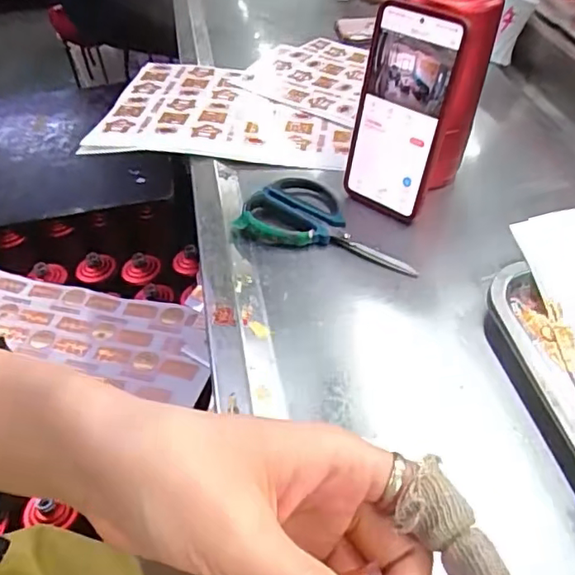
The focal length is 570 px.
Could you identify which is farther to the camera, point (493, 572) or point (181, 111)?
point (181, 111)

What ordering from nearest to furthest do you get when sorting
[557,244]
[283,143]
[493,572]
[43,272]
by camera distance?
[493,572], [557,244], [283,143], [43,272]

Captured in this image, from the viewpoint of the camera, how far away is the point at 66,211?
120.5 centimetres

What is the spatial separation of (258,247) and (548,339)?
0.241 metres

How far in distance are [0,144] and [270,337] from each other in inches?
48.83

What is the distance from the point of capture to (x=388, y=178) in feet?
1.664

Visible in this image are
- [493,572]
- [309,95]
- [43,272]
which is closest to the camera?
[493,572]

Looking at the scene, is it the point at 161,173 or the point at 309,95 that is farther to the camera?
the point at 161,173

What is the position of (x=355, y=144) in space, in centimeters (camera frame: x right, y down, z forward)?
(6.3, -13.1, 51.9)

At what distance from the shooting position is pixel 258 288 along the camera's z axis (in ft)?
1.494

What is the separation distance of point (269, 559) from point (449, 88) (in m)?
0.388

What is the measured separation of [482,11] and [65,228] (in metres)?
0.989

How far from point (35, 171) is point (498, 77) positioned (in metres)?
1.017

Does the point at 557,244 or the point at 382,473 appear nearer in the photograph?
the point at 382,473

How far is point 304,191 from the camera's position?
21.22 inches

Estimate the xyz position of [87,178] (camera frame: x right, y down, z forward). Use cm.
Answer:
(-45.1, -24.6, 130.2)

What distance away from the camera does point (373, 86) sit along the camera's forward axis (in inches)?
19.42

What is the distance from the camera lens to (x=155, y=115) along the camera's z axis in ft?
2.123

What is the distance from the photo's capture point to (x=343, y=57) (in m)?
0.803

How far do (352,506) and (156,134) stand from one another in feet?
1.637

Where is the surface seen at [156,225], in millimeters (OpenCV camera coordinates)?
(-279, -133, 1221)

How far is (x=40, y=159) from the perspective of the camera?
135.7 centimetres

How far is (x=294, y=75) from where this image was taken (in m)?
0.740
